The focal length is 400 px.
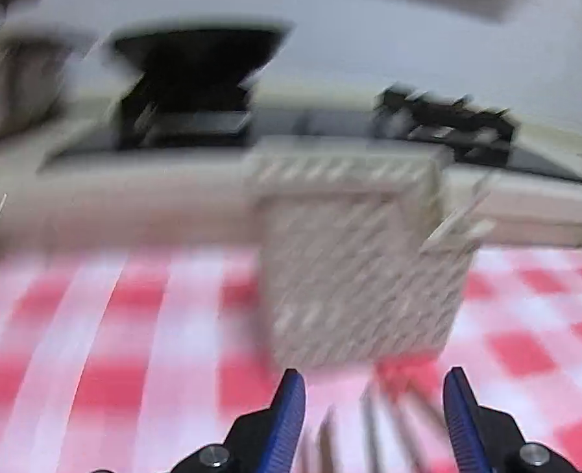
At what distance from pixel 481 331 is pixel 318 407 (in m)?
0.175

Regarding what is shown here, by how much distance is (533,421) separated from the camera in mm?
227

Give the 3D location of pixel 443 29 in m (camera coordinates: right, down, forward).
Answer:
(0.358, -0.544, 0.878)

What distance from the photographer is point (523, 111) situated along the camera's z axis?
990 mm

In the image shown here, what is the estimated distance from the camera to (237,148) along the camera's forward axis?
1.550ft

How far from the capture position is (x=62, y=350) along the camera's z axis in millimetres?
291

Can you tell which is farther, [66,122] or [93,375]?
[66,122]

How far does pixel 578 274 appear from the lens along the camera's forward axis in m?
0.432

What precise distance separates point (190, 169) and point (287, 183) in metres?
0.220

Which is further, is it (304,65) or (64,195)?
(304,65)

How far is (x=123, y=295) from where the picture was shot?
0.365 metres

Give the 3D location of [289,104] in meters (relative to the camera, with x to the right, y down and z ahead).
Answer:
(-0.011, -0.282, 0.827)

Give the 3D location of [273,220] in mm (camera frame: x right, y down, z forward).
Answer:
(-10, -8, 217)

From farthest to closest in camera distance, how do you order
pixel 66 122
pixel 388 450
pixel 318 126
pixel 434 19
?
1. pixel 434 19
2. pixel 66 122
3. pixel 318 126
4. pixel 388 450

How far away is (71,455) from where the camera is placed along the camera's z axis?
203 millimetres

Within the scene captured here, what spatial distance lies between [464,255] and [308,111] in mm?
566

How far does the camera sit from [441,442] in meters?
0.220

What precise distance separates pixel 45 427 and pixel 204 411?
123 mm

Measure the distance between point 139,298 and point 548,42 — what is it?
1194mm

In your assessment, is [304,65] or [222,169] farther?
[304,65]

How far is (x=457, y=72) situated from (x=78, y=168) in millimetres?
920

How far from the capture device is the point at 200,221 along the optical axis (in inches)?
16.51

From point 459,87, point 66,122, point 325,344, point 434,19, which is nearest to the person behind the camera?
point 325,344
